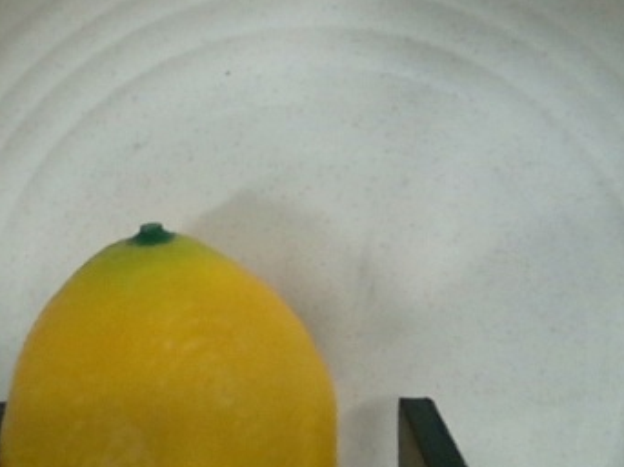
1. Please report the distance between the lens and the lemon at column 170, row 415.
113 mm.
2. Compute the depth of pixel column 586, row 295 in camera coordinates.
169 mm.
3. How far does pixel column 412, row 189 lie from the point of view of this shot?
165 mm.
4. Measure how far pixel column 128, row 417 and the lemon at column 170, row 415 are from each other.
7 mm.
